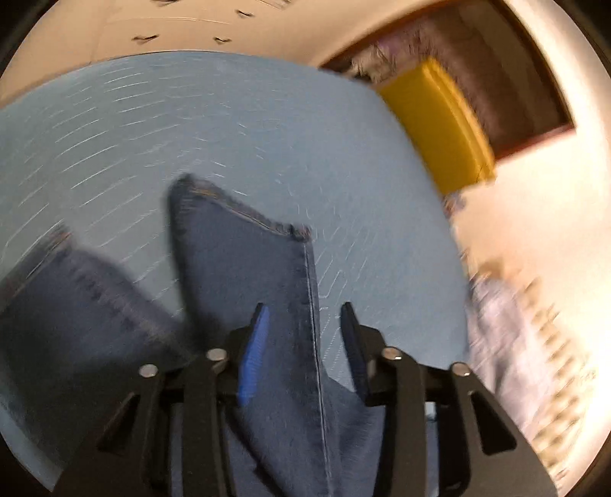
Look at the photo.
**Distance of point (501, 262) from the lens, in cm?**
189.9 centimetres from the camera.

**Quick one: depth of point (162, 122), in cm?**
Looks like 15.0 centimetres.

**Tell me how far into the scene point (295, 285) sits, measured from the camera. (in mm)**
Roughly 206 millimetres.

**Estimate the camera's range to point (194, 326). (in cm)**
Close to 13.4 centimetres.

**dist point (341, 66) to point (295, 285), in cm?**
281.2 centimetres

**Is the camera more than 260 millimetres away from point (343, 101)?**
yep

